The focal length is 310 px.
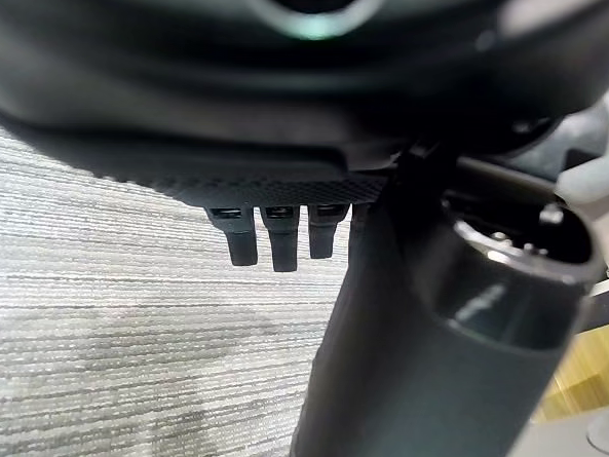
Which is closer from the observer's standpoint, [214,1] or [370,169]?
[214,1]

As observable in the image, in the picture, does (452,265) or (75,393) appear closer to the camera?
(452,265)

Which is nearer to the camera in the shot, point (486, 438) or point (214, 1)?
point (214, 1)

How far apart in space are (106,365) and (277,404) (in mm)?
137

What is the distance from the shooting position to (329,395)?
0.267ft

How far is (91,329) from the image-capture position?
230 mm

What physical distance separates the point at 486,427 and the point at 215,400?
23.6 cm

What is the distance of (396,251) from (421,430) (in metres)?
0.039

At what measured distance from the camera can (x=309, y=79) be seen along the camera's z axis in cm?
4.7

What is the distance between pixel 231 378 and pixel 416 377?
234 millimetres

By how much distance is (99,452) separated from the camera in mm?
202

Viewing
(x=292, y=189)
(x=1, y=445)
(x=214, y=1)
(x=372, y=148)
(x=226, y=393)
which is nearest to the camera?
(x=214, y=1)

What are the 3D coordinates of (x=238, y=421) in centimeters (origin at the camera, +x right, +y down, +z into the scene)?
(-5.3, 15.5, 24.9)

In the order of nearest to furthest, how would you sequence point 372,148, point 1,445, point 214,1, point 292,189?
1. point 214,1
2. point 372,148
3. point 292,189
4. point 1,445

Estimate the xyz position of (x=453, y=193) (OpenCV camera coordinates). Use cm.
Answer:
(3.0, -0.7, 6.3)

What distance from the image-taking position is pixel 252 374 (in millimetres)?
268

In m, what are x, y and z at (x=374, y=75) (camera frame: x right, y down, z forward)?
(0.010, -0.023, 0.046)

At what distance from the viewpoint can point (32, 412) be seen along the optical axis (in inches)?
7.80

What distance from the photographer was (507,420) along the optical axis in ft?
0.200

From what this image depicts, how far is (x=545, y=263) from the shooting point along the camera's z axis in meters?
0.051

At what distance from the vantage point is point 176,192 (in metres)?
0.082

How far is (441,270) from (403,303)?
0.034ft

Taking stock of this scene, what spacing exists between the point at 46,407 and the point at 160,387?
0.067 metres
